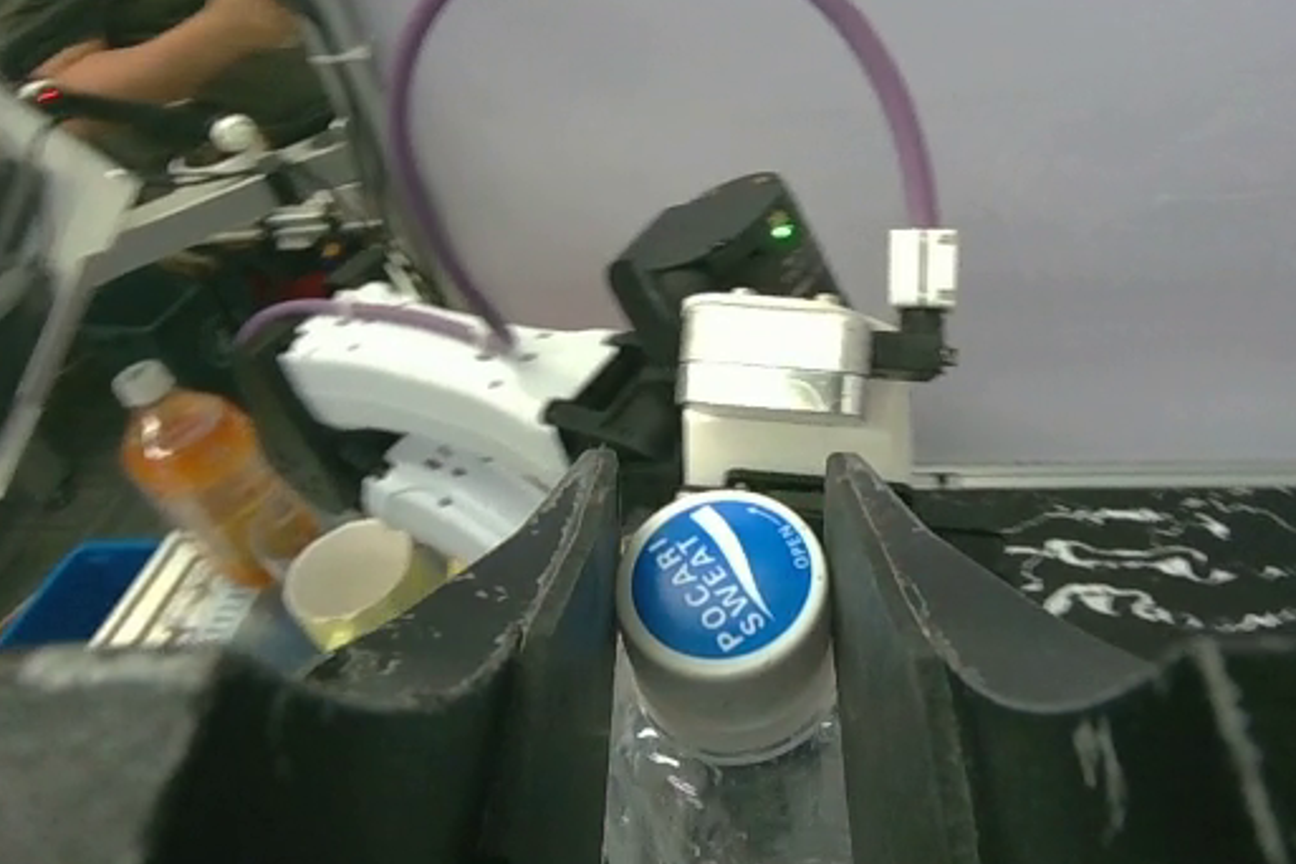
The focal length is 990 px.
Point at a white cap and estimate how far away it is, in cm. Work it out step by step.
Pixel: (721, 577)
Edges: (716, 491), (734, 760)
Size in the image = √((734 − 716)² + (760 − 491)²) = 270 px
Real size ≈ 3.6 cm
Depth = focal length × real size / size in the image = 990 × 3.6 / 270 = 13.2 cm
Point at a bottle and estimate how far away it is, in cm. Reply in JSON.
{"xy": [706, 632], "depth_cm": 12.3}
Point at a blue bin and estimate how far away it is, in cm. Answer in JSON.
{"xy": [77, 597], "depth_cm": 133.3}
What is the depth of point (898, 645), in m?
0.087
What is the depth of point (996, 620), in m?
0.083
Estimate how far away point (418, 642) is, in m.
0.078
